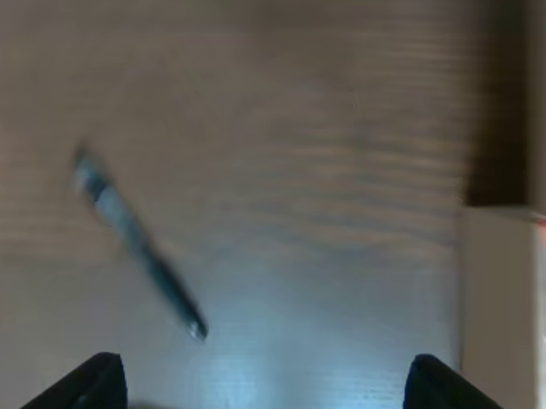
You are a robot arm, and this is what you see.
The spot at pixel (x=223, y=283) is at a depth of 31.2 cm.
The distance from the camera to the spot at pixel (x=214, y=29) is 30.4 cm.
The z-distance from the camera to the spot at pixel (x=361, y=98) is 30.2 cm.
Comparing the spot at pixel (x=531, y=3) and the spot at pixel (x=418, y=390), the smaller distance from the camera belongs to the spot at pixel (x=418, y=390).
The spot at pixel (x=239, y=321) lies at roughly 31.3 cm from the camera.
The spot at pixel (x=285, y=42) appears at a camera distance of 30.3 cm.
